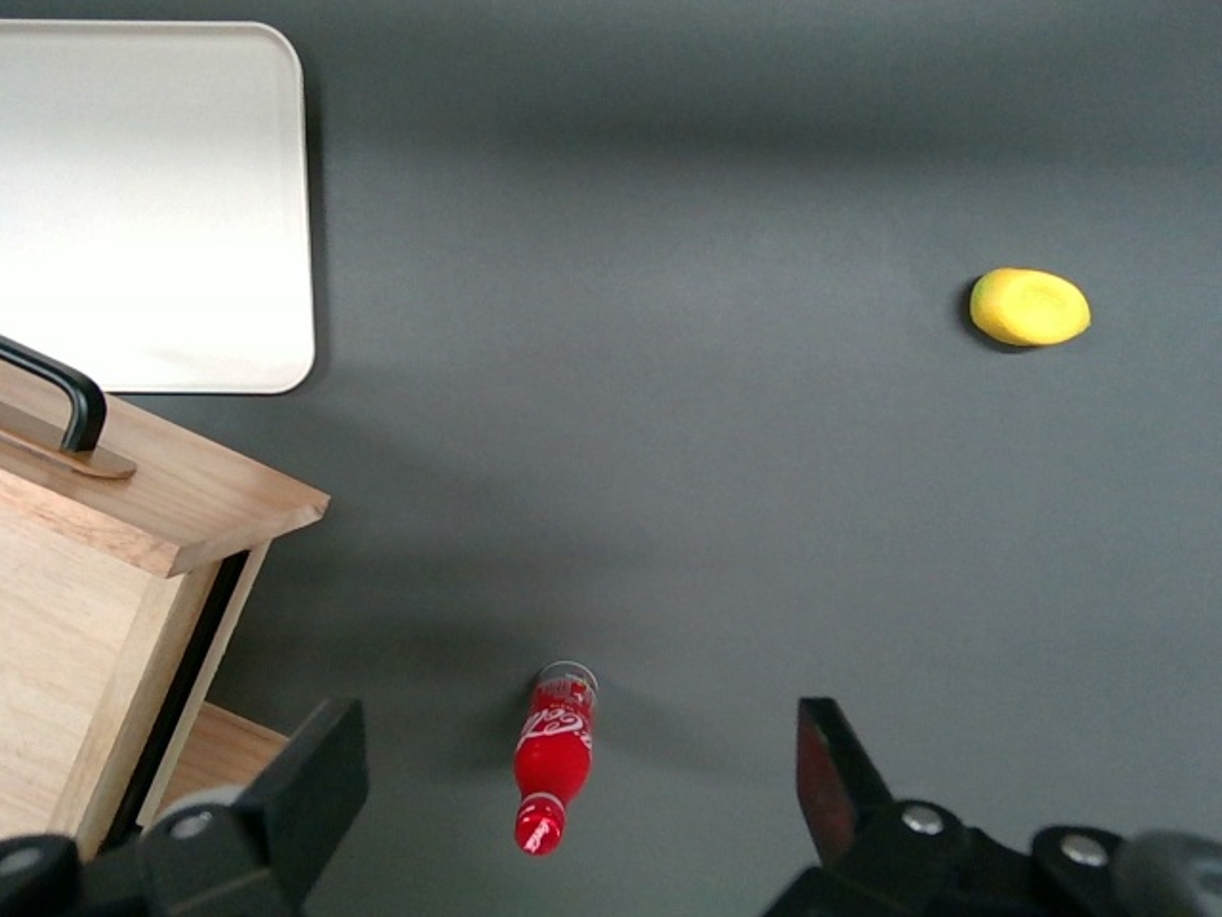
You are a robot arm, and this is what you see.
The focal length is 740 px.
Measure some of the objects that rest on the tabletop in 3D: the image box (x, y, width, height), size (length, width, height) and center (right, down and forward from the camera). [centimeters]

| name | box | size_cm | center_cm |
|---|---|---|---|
| red soda bottle | [514, 661, 84, 195] | [4.6, 3.9, 19.1] | [-3.7, 19.3, 51.5] |
| yellow lemon | [970, 267, 120, 79] | [7.7, 5.1, 4.2] | [30.5, -11.3, 54.1] |

